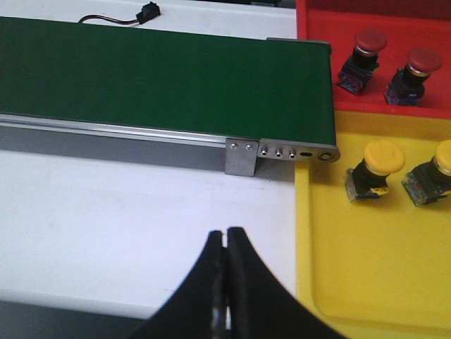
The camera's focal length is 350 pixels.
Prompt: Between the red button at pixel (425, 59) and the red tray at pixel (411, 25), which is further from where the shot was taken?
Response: The red tray.

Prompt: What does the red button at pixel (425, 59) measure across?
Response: ~37 mm.

